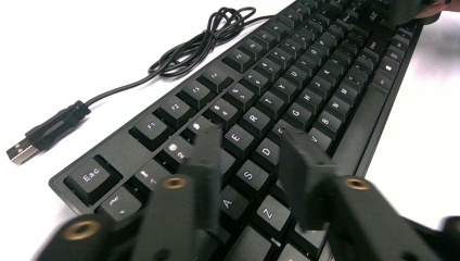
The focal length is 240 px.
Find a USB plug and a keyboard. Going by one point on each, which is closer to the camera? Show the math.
USB plug: at (53, 129), depth ~ 13.3 cm
Keyboard: at (308, 75), depth ~ 18.2 cm
Compare the depths: 13.3 < 18.2
Closer: USB plug
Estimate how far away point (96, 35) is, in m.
0.200
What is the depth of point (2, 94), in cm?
15.2
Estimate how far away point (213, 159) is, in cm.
7.8
